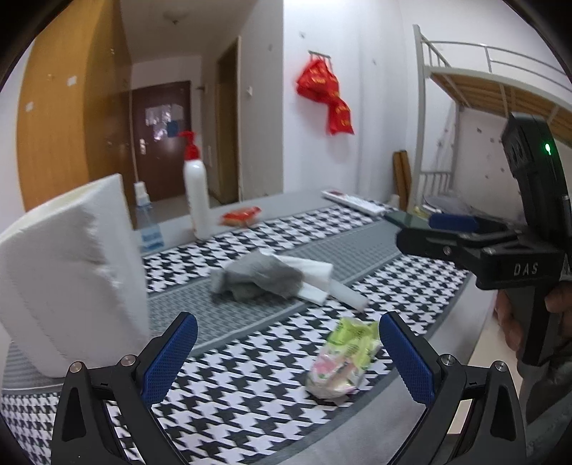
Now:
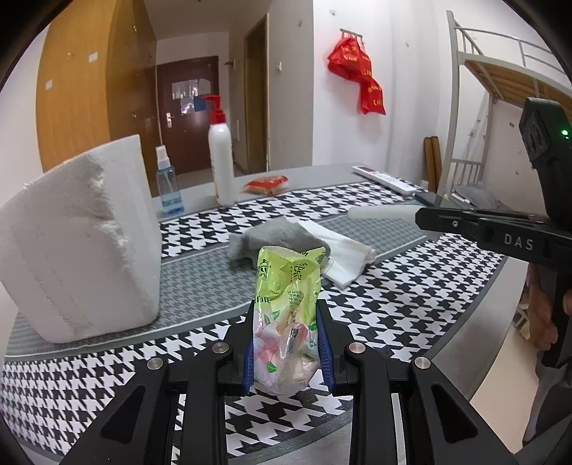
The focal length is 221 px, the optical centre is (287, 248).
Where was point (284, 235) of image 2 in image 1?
[261, 267]
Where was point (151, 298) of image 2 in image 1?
[143, 332]
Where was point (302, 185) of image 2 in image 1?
[274, 215]
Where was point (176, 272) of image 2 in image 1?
[163, 307]
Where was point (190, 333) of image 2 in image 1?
[184, 363]
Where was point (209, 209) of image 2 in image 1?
[187, 243]
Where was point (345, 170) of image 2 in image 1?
[315, 195]
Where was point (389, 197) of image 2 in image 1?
[358, 219]
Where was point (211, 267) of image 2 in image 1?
[195, 300]
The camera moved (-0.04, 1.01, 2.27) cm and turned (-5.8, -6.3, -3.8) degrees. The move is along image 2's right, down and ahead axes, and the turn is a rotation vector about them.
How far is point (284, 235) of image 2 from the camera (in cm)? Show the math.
Same point in image 1: (261, 267)
Lens distortion: small
Corrected for the turn = (261, 267) rotated by (5.8, 6.3, 3.8) degrees = (285, 244)
Parallax in y = 244 - 235 = 9 px, too small to triangulate
Depth by eye: about 21.4 cm
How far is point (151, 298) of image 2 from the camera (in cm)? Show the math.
Same point in image 1: (143, 332)
Lens distortion: too large to triangulate
Depth by eye: about 17.2 cm
